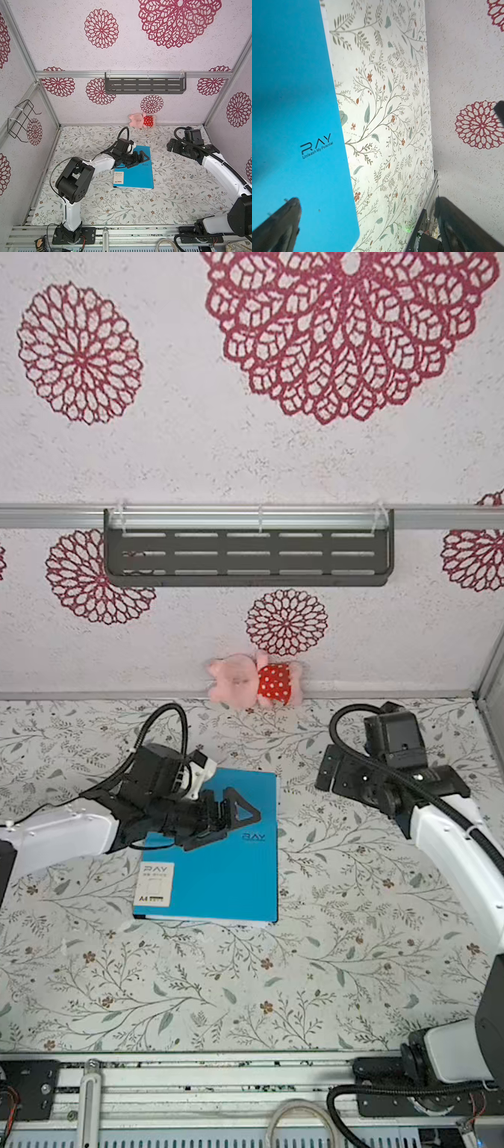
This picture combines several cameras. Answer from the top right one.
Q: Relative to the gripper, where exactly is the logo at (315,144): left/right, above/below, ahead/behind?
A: 2.2 inches left, 0.1 inches up and 2.6 inches forward
